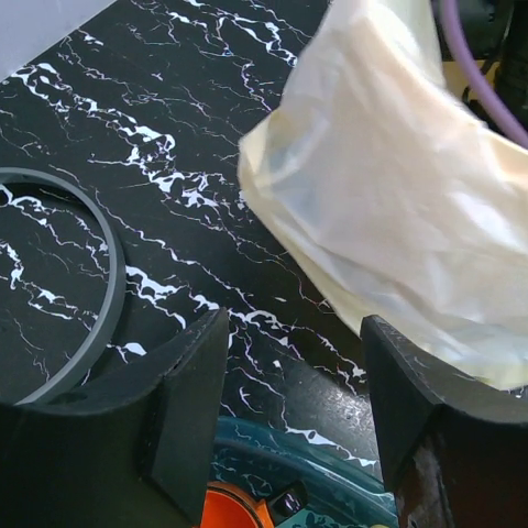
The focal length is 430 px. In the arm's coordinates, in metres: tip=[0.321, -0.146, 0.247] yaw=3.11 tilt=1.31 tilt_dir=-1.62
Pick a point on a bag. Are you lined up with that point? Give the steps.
Bag: at (505, 255)
Where the gripper would land if it went straight down: (287, 410)
Error right in the image ~ 0.098 m
Error up in the image ~ 0.044 m
Image right, in the arm's axes = (cos(yaw), sin(yaw)) = (cos(3.11), sin(3.11)) = (-1.000, 0.032)
Image up, in the arm's axes = (-sin(yaw), cos(yaw)) = (-0.032, -1.000)
Move = error right * image right + error up * image up = 0.098 * (-1.000, 0.032) + 0.044 * (-0.032, -1.000) = (-0.099, -0.041) m
Goal = tip + move = (0.321, -0.146) + (-0.099, -0.041) = (0.222, -0.187) m
Length of the move = sqrt((-0.099)**2 + (-0.041)**2) = 0.107 m
Lined up (within 0.02 m)? 0.107 >= 0.02, so no
